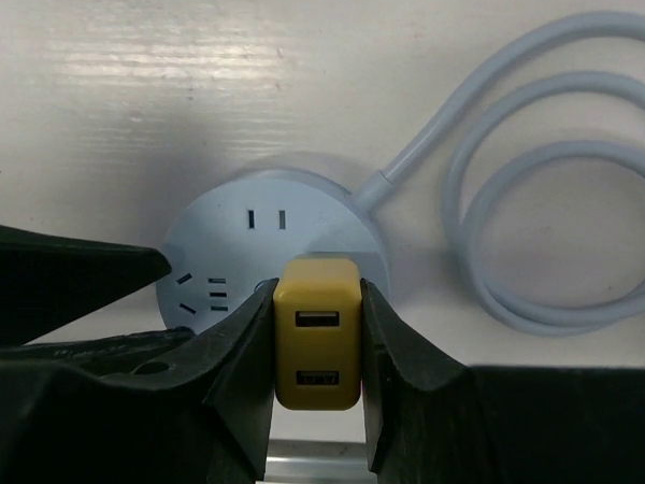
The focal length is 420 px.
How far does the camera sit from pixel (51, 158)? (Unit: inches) ~7.5 in
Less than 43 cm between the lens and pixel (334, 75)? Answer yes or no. yes
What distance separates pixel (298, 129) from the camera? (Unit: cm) ~17.9 cm
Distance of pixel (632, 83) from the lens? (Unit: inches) ~6.4 in
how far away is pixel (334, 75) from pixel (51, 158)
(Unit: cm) ~13.2 cm
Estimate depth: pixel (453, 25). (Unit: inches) ~6.4 in
